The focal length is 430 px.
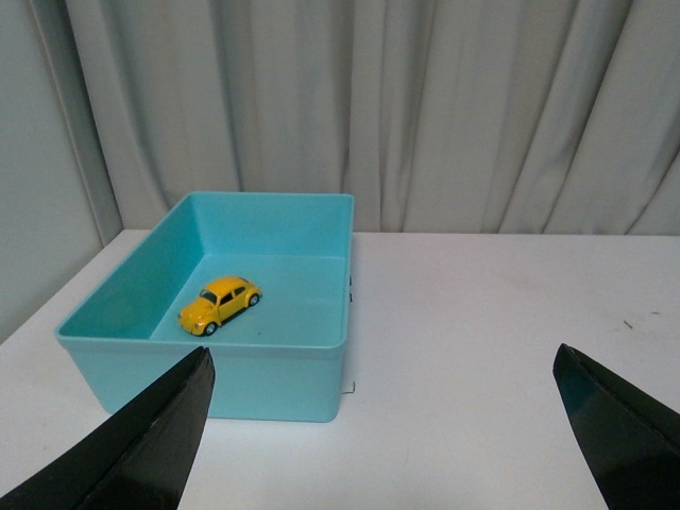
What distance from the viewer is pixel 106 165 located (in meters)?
0.63

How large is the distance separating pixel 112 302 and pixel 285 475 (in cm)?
22.5

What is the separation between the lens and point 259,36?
525 millimetres

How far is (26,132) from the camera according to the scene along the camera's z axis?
0.51 metres

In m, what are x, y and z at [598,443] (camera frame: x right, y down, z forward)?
(0.053, 0.037, 0.086)

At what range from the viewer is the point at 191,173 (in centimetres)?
63.2

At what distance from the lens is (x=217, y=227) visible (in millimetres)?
611

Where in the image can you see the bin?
(267, 376)

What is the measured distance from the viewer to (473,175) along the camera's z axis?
24.61 inches

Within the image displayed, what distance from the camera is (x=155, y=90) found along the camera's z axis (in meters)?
0.58

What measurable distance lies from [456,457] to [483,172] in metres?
0.41

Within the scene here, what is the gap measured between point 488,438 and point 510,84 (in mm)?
438

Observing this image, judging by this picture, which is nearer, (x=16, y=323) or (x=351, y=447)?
(x=351, y=447)

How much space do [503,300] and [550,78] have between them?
0.30m

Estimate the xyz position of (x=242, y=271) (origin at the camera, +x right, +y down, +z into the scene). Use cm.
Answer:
(-13.7, 1.5, 59.9)

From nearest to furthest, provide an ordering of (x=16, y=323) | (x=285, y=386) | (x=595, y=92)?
1. (x=285, y=386)
2. (x=16, y=323)
3. (x=595, y=92)

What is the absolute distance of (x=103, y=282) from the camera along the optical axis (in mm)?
387

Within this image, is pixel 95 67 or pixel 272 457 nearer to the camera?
pixel 272 457
